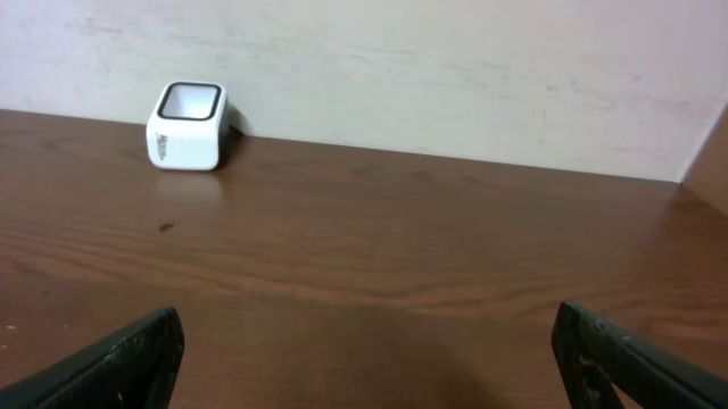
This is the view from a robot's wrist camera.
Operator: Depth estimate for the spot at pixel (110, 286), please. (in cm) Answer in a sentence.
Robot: From the viewpoint of this photo, the spot at pixel (110, 286) is 31 cm away.
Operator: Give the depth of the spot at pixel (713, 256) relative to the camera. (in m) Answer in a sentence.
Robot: The camera is separated from the spot at pixel (713, 256) by 0.45 m.
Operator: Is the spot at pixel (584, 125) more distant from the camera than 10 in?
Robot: yep
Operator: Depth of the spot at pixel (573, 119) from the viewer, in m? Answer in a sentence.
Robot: The spot at pixel (573, 119) has a depth from the camera of 0.57 m.
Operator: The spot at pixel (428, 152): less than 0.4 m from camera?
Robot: nope
